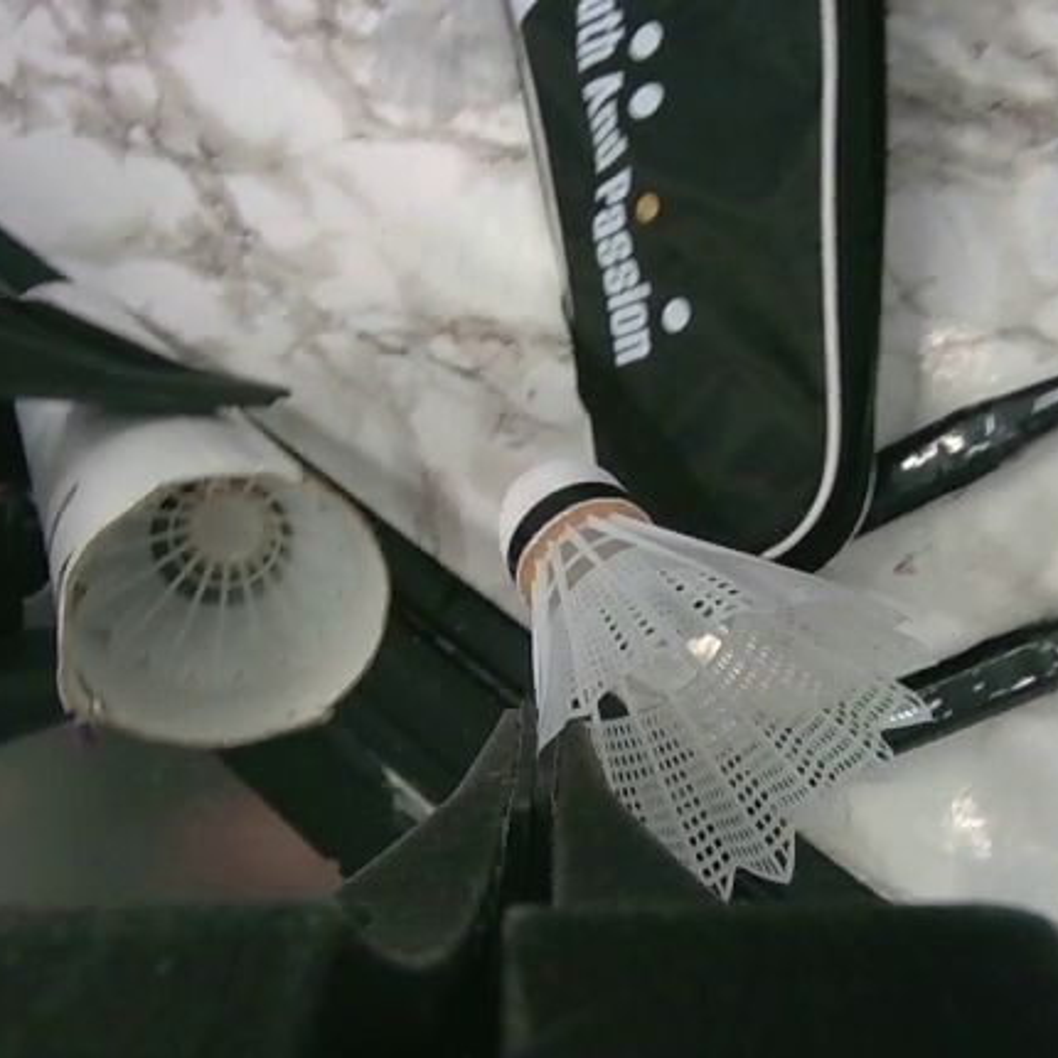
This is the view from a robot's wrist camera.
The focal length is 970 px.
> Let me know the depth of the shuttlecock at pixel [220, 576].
0.234 m
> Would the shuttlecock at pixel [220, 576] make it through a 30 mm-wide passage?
nope
